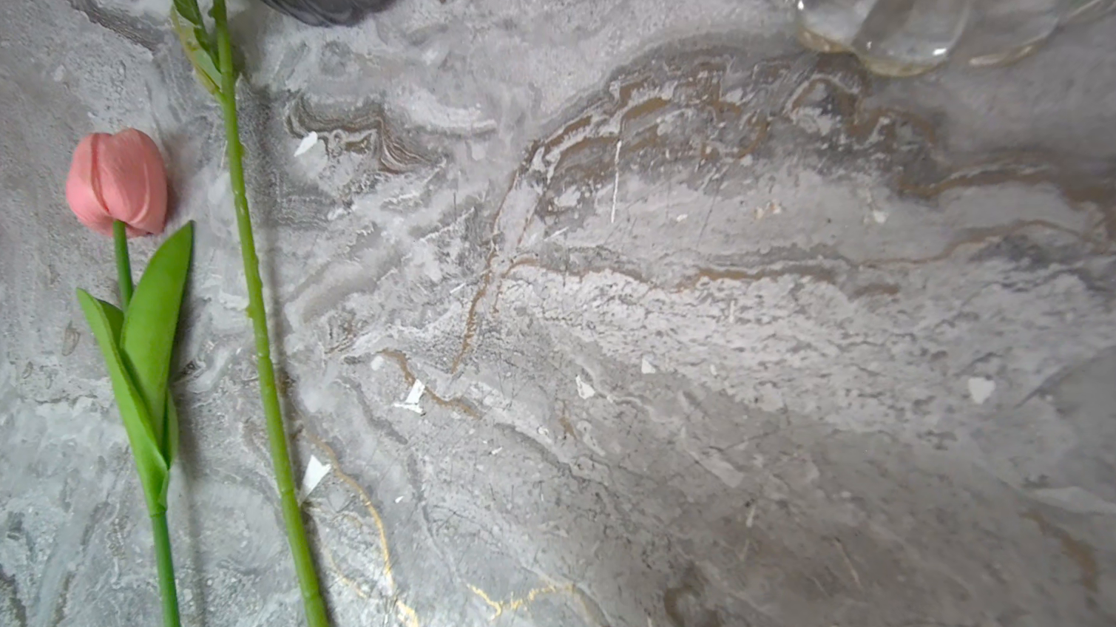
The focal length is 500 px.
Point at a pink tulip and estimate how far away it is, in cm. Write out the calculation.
Location: (115, 186)
Edge pixels: (116, 133), (116, 219)
Size in pixels = 219 - 133 = 86 px
Actual size ≈ 3.7 cm
Depth = focal length · actual size / size in pixels = 500 · 3.7 / 86 = 21.5 cm
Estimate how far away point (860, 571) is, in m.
0.120
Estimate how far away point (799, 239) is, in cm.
13.8
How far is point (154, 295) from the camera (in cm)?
21.4
